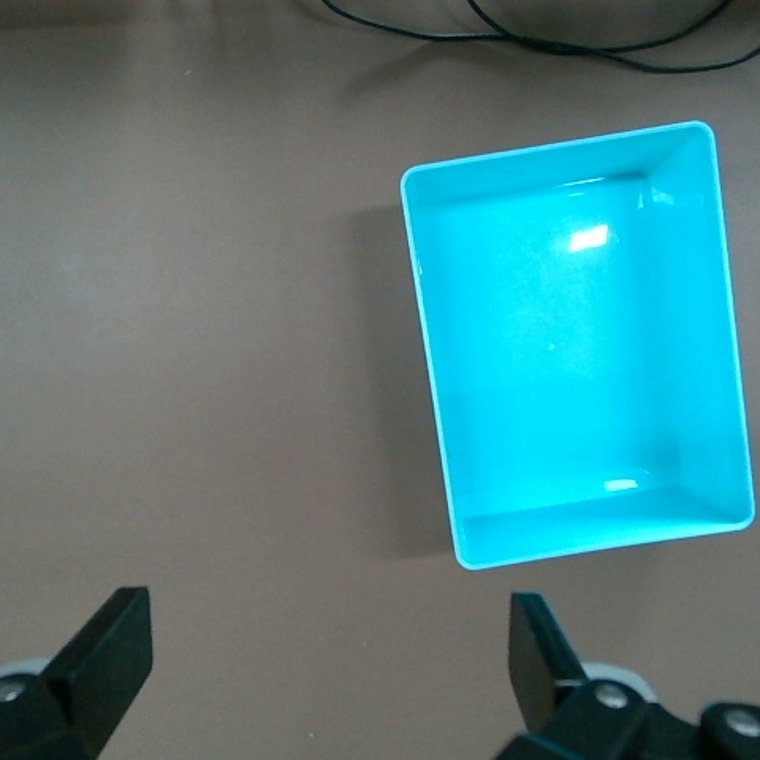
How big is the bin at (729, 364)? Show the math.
Physical span ~ 31.9 cm
Opposite edges: (554, 145), (615, 547)
Span in pixels = sqrt((615 - 554)**2 + (547 - 145)**2) = 407 px
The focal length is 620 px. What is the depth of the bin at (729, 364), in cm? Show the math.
Distance = focal length * physical span / span in pixels = 620 * 31.9 / 407 = 48.6 cm
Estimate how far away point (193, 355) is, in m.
0.584
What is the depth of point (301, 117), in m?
0.567
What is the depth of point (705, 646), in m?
0.595
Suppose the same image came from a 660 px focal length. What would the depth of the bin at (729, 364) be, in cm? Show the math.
Distance = focal length * physical span / span in pixels = 660 * 31.9 / 407 = 51.7 cm
